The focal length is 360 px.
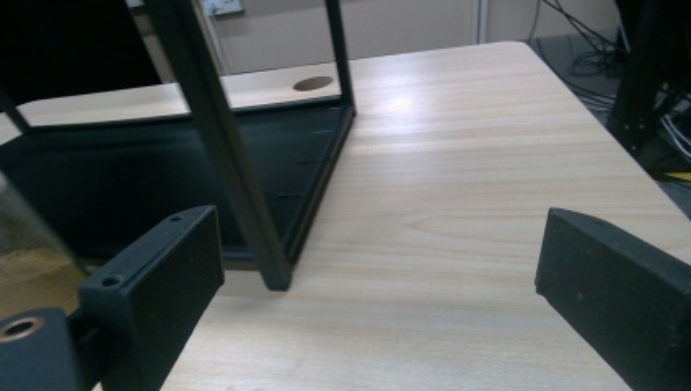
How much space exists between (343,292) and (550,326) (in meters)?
0.045

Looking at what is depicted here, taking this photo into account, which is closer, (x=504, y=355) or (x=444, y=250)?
(x=504, y=355)

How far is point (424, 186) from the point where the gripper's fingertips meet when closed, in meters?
0.022

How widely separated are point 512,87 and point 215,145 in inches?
6.70

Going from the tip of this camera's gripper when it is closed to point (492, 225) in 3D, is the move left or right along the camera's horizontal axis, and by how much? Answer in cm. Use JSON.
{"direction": "right", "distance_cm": 3.3}

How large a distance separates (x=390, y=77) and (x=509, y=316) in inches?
7.28

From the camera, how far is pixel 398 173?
13.0cm

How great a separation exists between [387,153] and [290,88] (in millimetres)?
148

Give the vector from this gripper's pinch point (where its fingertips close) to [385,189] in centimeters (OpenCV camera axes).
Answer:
(0.5, -0.8, 1.0)

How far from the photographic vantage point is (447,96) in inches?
7.35

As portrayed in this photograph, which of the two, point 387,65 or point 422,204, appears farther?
point 387,65

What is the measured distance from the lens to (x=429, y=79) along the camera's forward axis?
21.4cm

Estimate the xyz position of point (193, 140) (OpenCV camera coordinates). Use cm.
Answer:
(-8.0, -2.9, 18.6)

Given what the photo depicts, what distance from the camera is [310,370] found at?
0.072 meters

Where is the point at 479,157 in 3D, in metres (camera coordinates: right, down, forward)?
(0.050, -0.014, 0.132)

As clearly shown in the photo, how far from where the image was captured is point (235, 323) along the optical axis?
3.31 inches

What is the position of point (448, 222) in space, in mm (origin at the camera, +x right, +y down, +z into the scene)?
(30, 8, 104)

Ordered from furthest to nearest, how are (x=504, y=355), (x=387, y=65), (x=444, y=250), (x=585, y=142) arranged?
1. (x=387, y=65)
2. (x=585, y=142)
3. (x=444, y=250)
4. (x=504, y=355)

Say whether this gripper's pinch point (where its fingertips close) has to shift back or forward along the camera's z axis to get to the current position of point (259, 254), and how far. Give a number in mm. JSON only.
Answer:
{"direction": "back", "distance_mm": 30}

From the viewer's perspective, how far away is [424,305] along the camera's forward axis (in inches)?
3.19

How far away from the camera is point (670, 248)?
8.5cm

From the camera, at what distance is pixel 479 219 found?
0.103 meters

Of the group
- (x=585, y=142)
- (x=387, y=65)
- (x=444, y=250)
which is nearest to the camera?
(x=444, y=250)

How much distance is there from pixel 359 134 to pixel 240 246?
84 mm

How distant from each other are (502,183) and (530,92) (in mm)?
86

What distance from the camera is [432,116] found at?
0.168 meters
